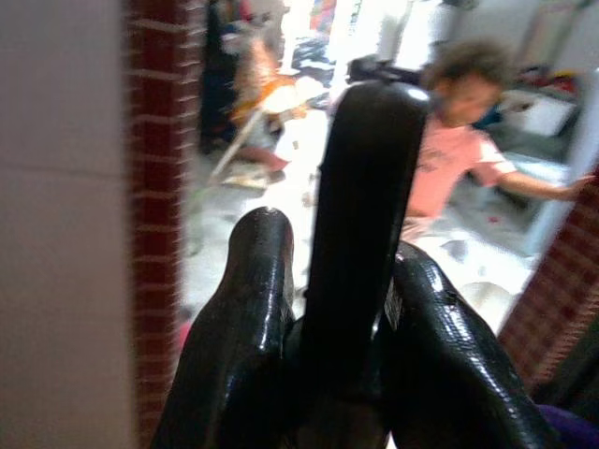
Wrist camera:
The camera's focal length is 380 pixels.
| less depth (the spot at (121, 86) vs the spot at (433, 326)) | The spot at (433, 326) |
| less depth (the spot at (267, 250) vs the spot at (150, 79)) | The spot at (267, 250) |
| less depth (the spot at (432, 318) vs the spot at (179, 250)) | The spot at (432, 318) |
